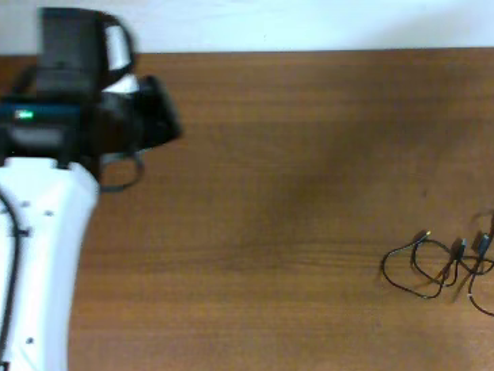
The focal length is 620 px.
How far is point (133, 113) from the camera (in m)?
0.600
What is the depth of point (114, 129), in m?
0.526
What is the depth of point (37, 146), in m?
0.465
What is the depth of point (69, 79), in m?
0.518
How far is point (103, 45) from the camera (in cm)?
53.6
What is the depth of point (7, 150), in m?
0.464
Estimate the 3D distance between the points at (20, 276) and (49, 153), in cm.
9.5
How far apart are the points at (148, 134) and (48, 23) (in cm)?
15.5
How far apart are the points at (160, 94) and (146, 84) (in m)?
0.017
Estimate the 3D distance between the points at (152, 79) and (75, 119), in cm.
17.8
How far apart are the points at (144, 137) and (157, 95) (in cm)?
4.6
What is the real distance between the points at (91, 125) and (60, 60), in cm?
8.2
